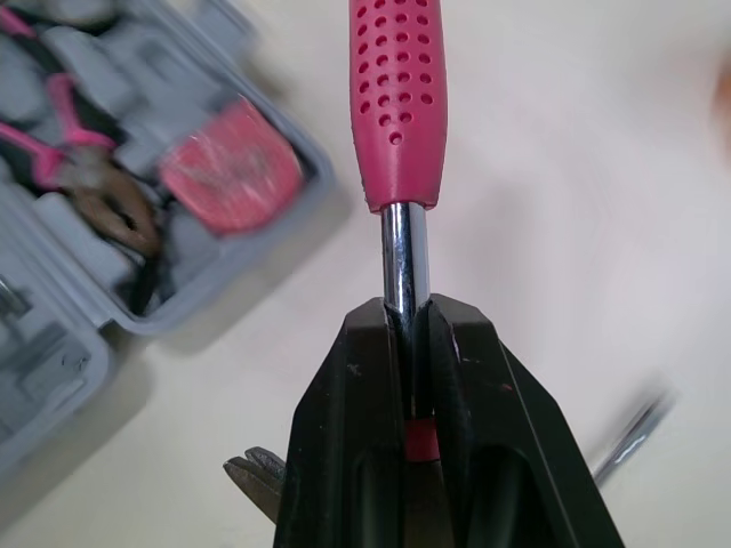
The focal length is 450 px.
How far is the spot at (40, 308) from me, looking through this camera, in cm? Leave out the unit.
17.8
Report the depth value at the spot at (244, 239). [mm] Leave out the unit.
196
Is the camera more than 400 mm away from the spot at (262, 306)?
no
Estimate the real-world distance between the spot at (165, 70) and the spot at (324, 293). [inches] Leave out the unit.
5.5
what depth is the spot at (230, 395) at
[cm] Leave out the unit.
18.8
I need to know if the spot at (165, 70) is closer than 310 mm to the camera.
yes
